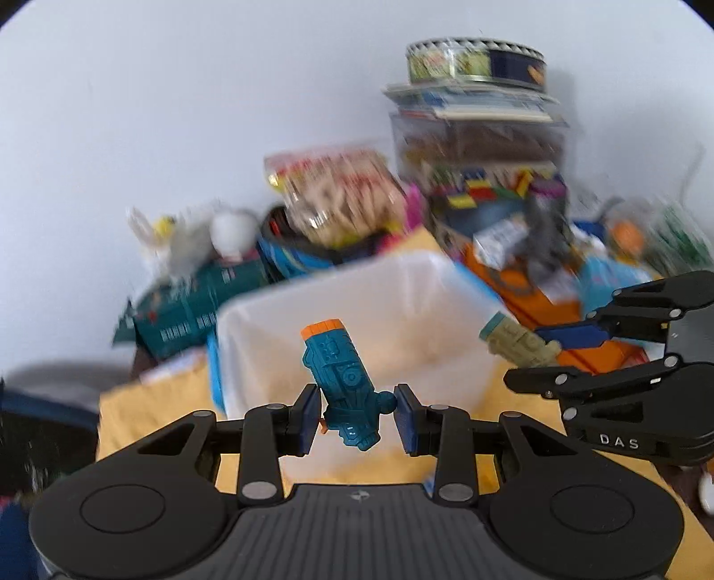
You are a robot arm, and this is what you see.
I want to know how far the round tin is from the camera.
Answer:
34.8 cm
Checking: how far is the point at <405, 72> from my camera right now?
Answer:
57.6 cm
How far is the point at <126, 235> from me, looking through this camera?
Answer:
55.6 cm
Find the distance between the point at <403, 97> and the white plastic bin at <277, 330>.
Answer:
51.3 cm
